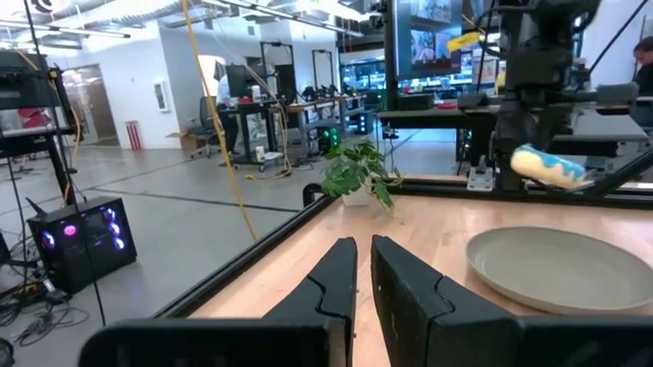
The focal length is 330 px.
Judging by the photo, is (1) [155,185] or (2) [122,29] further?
(2) [122,29]

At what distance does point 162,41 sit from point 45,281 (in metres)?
4.194

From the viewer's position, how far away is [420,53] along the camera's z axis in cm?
125.5

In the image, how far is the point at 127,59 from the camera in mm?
4957

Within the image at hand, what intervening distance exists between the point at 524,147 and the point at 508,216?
23.1 centimetres

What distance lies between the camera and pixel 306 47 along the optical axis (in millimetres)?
5174

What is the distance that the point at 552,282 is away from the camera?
400 mm

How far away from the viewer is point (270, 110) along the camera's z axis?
427.1 cm

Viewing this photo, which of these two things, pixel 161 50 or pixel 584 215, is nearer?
pixel 584 215

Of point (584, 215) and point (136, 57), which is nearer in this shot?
point (584, 215)

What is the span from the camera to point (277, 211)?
2.948 meters

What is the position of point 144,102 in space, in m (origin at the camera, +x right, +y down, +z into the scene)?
(-2.913, -1.332, 5.168)

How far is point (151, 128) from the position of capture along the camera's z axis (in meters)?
5.279

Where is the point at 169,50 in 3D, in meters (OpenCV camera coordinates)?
(-2.444, -2.095, 5.028)

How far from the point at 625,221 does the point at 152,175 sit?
16.118 feet

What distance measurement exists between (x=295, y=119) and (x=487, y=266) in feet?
14.577

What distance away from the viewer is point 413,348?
67 millimetres

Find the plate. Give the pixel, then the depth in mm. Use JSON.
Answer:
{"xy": [556, 267], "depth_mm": 429}
